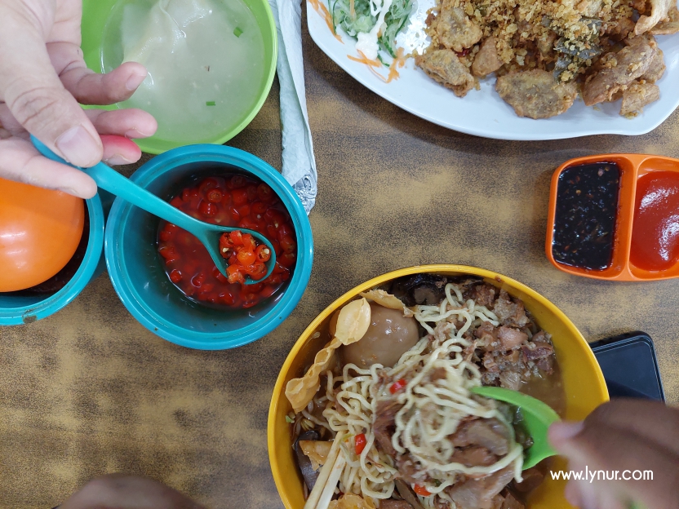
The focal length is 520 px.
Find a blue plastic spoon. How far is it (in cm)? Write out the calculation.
Location: (163, 210)
Endpoints: (31, 139), (271, 268)
Span in the image = sqrt((271 - 31)^2 + (268 - 139)^2) = 272 px
True span: about 13.2 cm
Distance = focal length * true span / span in the image = 520 * 13.2 / 272 = 25.2 cm
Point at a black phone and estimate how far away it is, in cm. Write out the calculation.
Location: (630, 366)
Endpoints: (607, 338), (659, 400)
Span in the image = sqrt((659 - 607)^2 + (400 - 338)^2) = 81 px
True span: about 4.9 cm
Distance = focal length * true span / span in the image = 520 * 4.9 / 81 = 31.5 cm
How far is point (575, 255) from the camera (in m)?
0.32
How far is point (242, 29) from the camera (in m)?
0.31
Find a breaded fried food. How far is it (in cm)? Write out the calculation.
Location: (536, 94)
Endpoints: (495, 86), (574, 99)
Span in the image = sqrt((574 - 495)^2 + (99 - 86)^2) = 80 px
True span: about 4.8 cm
Distance = focal length * true span / span in the image = 520 * 4.8 / 80 = 31.2 cm
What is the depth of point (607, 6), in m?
0.30
